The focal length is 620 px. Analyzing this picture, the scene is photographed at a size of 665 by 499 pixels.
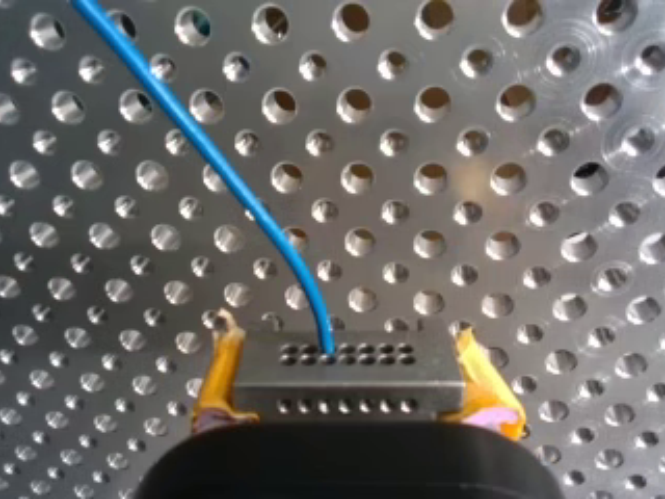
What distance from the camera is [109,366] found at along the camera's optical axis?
8.77 inches

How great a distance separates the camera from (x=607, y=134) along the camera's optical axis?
0.156m

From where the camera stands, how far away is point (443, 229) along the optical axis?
17.6 cm

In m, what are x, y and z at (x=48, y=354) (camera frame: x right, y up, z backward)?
(-0.101, -0.037, -0.224)

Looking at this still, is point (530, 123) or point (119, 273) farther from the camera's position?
point (119, 273)

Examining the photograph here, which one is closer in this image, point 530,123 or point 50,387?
point 530,123

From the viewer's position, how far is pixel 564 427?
0.667 ft

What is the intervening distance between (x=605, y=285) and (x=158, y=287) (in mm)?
136

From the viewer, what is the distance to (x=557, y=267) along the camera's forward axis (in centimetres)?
17.6

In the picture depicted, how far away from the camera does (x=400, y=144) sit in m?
0.168

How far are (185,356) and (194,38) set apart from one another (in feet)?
0.346

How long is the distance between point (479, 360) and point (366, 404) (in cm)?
2.5

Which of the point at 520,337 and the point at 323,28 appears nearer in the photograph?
the point at 323,28

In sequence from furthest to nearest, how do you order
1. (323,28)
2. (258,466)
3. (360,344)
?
(323,28) > (360,344) > (258,466)

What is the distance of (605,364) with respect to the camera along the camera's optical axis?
0.189 m

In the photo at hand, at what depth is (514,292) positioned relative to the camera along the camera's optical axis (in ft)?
0.596

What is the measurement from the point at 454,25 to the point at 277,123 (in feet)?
0.167

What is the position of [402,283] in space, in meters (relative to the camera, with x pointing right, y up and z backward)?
(0.021, -0.010, -0.186)

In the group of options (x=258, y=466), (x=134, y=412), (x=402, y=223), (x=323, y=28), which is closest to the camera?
(x=258, y=466)

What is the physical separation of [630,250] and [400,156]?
6.8 centimetres

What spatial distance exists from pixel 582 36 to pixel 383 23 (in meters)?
0.046

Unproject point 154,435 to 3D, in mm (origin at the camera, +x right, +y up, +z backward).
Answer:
(-67, -70, -236)

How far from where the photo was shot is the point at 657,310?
179mm
